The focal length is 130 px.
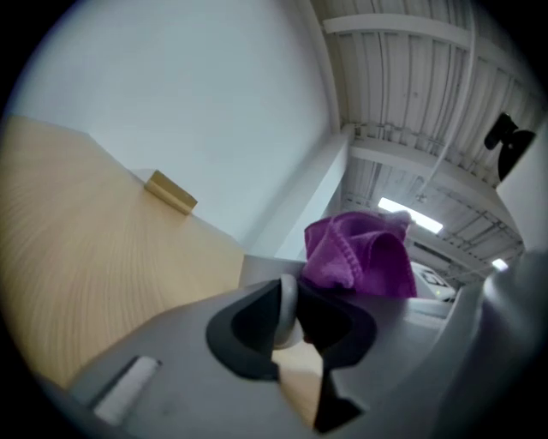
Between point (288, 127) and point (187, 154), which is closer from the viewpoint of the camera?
point (187, 154)

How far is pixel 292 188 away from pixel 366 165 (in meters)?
1.716

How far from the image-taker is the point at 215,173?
0.676m

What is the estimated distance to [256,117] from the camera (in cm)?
70.7

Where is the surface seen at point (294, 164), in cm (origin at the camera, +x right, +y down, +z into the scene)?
(12.8, -51.8, 118.9)

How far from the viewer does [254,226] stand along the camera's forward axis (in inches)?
43.85

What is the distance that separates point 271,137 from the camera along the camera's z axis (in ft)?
2.850

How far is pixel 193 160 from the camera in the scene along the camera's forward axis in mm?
553

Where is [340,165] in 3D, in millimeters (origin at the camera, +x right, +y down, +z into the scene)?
(771, -674, 1525)

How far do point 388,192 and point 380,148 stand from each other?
116.3 centimetres

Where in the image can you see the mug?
(288, 311)

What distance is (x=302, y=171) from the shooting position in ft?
4.416

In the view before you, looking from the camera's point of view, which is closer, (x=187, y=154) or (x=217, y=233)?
(x=187, y=154)

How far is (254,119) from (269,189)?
1.768 ft

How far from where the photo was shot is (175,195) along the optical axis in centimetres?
44.6

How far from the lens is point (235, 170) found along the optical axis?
0.766 metres

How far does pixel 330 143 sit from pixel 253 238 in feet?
4.776

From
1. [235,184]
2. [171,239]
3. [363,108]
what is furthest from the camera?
[363,108]
